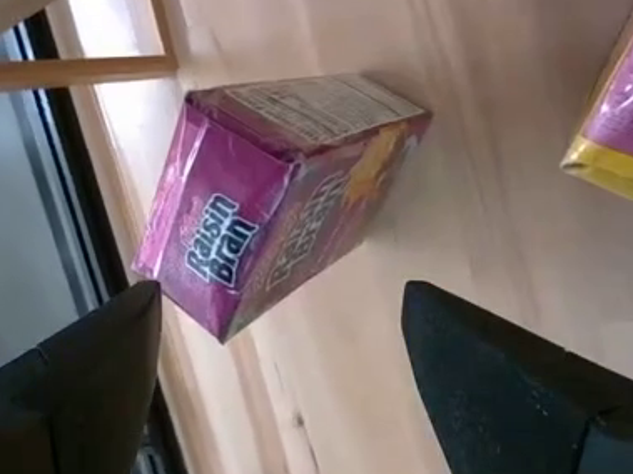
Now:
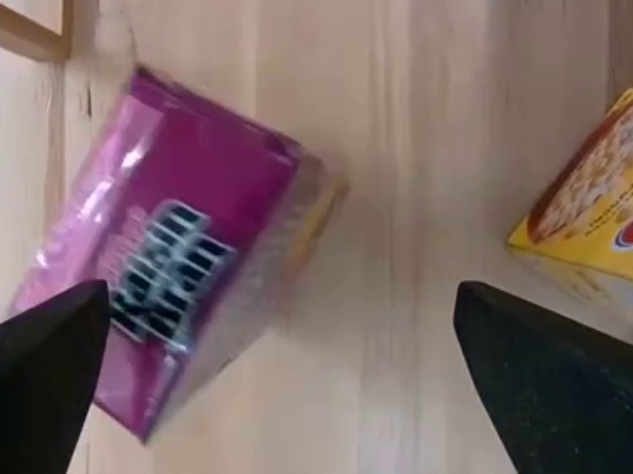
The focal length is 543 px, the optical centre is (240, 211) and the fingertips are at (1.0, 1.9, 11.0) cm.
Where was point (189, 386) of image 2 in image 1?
[254, 307]
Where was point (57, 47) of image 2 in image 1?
[166, 64]
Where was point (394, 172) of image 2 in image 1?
[451, 74]
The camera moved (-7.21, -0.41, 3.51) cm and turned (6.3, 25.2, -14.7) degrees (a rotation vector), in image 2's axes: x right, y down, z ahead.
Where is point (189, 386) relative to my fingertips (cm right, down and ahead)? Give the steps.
Same point in image 1: (254, 307)
Lens distortion: small
Without the rotation = (254, 307) rotated by (-6.3, -25.2, 14.7) degrees = (-38, 351)
Parallax in x = -38 − 189 = -227 px
Pixels from centre = -38 − 240 = -278 px
Depth = (focal length × move right − pixels from centre × move ahead) / parallax = (543 × (-7.21) − (-278) × 3.51) / (-227) = (-3915.03 − (-975.78)) / (-227) = -2939.25 / (-227) = 12.9 cm
Right of the camera = (x − centre x) × depth / focal length = (189 − 240) × 12.9 / 543 = -1.2 cm
Down from the camera = (y − centre y) × depth / focal length = (386 − 211) × 12.9 / 543 = 4.2 cm
From the fingertips = (right, down, depth) − fingertips = (-1.2, 4.2, 12.9) − (1.0, 1.9, 11.0) = (-2.2, 2.3, 1.9) cm
Between the fingers? no
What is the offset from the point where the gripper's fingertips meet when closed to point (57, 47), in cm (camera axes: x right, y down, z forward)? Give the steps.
Same point in image 1: (166, 64)
Lens distortion: small
Without the rotation = (166, 64) rotated by (-6.3, -25.2, 14.7) degrees = (-62, 60)
Parallax in x = -62 − 57 = -119 px
Pixels from centre = -62 − 240 = -302 px
Depth = (focal length × move right − pixels from centre × move ahead) / parallax = (543 × (-7.21) − (-302) × 3.51) / (-119) = (-3915.03 − (-1060.02)) / (-119) = -2855.01 / (-119) = 24.0 cm
Right of the camera = (x − centre x) × depth / focal length = (57 − 240) × 24.0 / 543 = -8.1 cm
Down from the camera = (y − centre y) × depth / focal length = (47 − 211) × 24.0 / 543 = -7.2 cm
From the fingertips = (right, down, depth) − fingertips = (-8.1, -7.2, 24.0) − (1.0, 1.9, 11.0) = (-9.1, -9.1, 13.0) cm
Between the fingers? no
